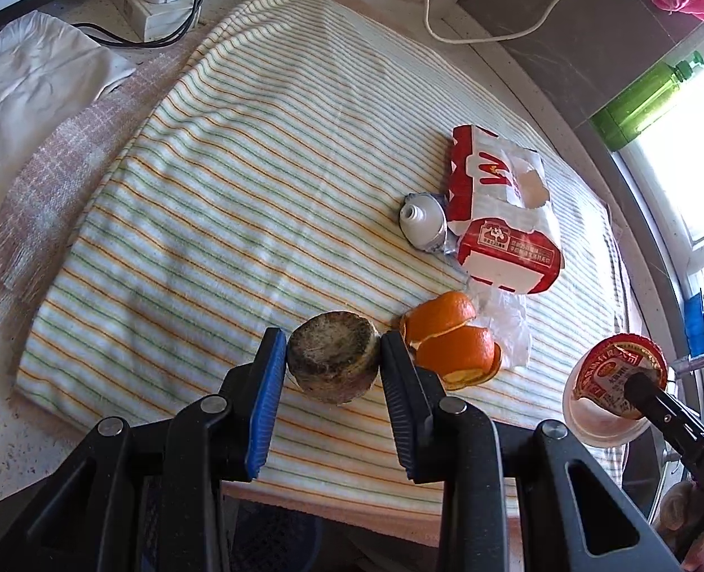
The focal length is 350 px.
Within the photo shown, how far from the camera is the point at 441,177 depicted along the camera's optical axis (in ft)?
0.921

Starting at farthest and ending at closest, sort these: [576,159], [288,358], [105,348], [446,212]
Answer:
[576,159]
[446,212]
[105,348]
[288,358]

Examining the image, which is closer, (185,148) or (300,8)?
(185,148)

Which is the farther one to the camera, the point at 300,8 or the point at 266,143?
the point at 300,8

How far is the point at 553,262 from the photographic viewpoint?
0.742ft

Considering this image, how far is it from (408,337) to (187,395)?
12.2 centimetres

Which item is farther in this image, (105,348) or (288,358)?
(105,348)

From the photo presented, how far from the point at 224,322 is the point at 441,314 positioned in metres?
0.113

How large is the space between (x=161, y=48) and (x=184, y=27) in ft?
0.086

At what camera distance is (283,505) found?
0.182 metres

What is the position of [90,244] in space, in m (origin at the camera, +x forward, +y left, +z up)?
(0.134, 0.127, 0.017)

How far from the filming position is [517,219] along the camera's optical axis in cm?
23.2

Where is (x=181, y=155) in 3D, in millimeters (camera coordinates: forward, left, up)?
(175, 99, 75)

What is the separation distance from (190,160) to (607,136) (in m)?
0.669

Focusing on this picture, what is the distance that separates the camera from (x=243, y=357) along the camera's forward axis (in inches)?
6.56

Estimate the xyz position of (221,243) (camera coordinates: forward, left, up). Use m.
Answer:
(0.175, 0.069, 0.022)

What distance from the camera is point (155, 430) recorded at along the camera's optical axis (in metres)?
0.068

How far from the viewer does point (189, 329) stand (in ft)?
0.514

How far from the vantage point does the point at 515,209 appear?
0.778 feet

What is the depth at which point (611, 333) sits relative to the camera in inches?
12.96

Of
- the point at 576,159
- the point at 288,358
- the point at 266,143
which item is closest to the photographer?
the point at 288,358

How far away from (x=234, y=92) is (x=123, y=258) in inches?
5.73

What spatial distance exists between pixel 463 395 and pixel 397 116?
0.235 m
